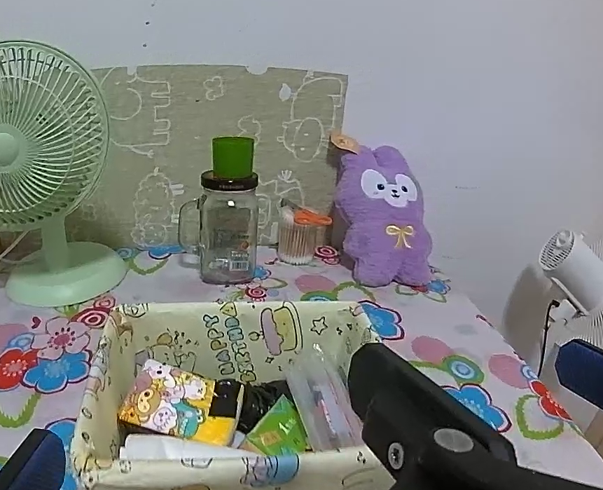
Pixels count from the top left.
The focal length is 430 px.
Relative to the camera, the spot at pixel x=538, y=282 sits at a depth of 88.2 cm.
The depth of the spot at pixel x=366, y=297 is 56.4 cm.
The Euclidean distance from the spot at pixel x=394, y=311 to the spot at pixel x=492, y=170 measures 39.9 cm.
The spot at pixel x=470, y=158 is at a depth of 73.5 cm.
